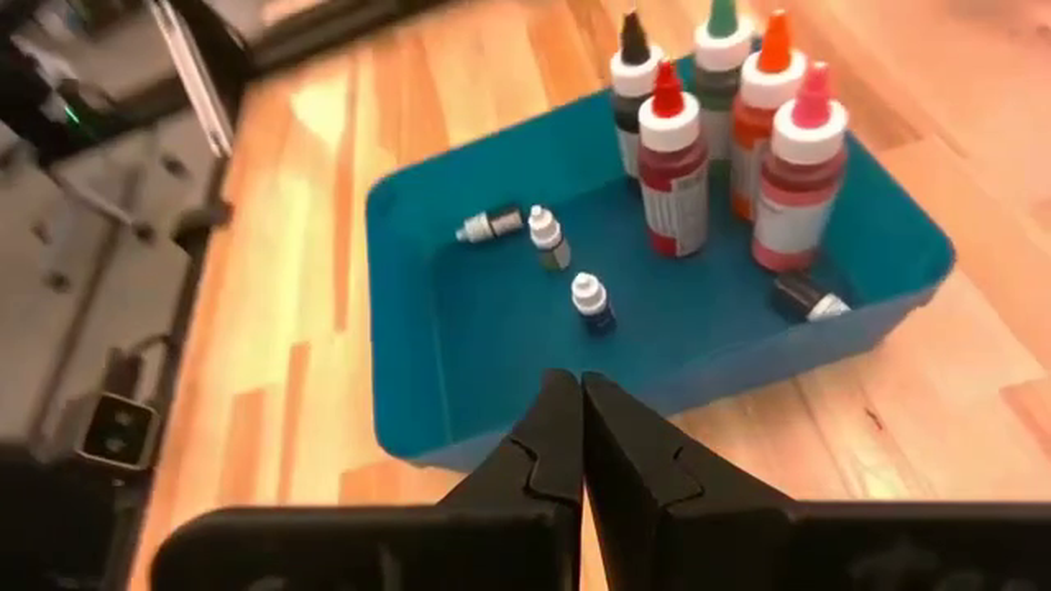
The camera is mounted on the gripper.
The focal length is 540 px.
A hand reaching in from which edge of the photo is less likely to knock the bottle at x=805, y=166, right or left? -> left
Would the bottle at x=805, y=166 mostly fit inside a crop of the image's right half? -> yes
